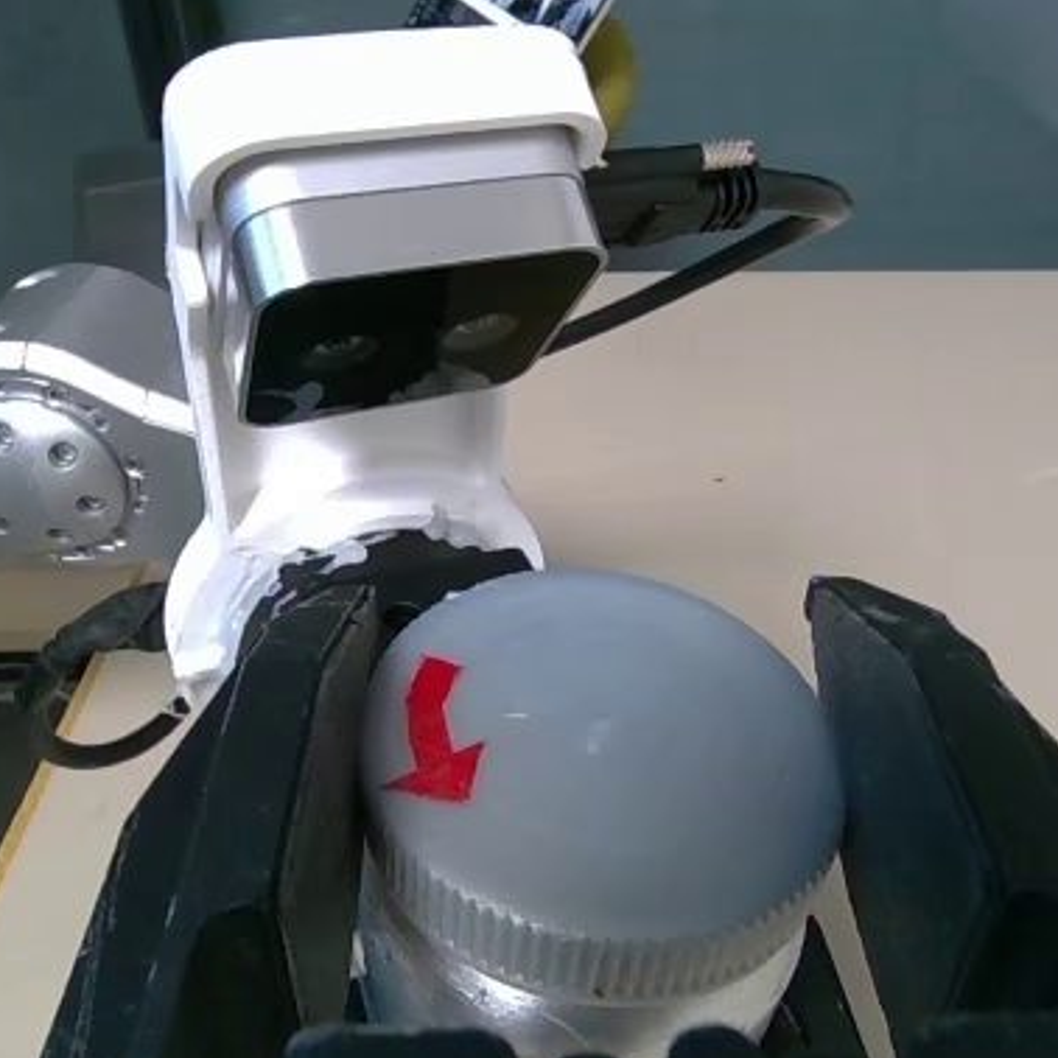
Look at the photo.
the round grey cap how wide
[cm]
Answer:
4.6 cm.
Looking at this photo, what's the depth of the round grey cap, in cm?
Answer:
10.3 cm.
